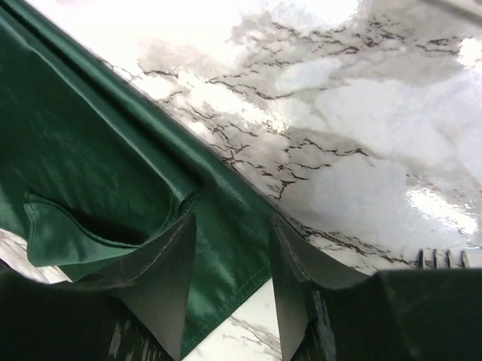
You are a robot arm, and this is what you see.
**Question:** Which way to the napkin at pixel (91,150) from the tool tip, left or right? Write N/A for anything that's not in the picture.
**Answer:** left

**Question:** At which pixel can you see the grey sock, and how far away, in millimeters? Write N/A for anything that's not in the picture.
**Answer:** N/A

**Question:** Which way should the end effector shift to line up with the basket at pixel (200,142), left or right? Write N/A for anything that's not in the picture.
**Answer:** N/A

